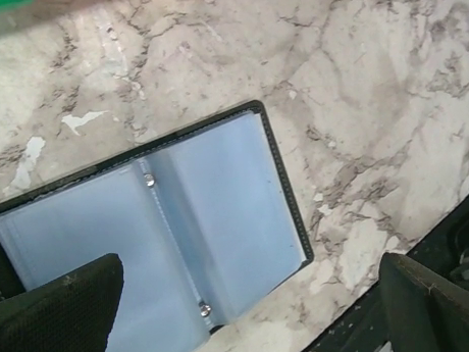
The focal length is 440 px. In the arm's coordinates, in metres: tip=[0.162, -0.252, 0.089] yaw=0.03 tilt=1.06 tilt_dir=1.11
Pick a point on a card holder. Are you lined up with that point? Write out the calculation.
Card holder: at (183, 206)
Going straight down, the gripper lands at: (155, 249)
Offset right in the image ≈ 0.015 m
Offset up in the image ≈ 0.020 m
Image right, in the arm's axes = (cos(yaw), sin(yaw)) = (cos(0.03), sin(0.03)) = (1.000, 0.030)
Image up, in the arm's axes = (-sin(yaw), cos(yaw)) = (-0.030, 1.000)
Move = offset right × image right + offset up × image up = 0.015 × (1.000, 0.030) + 0.020 × (-0.030, 1.000) = (0.014, 0.020) m
Goal = tip + move = (0.162, -0.252) + (0.014, 0.020) = (0.176, -0.232) m
Distance to move = √(0.014² + 0.020²) = 0.024 m
Lined up (within 0.02 m)? 0.024 ≥ 0.02, so no
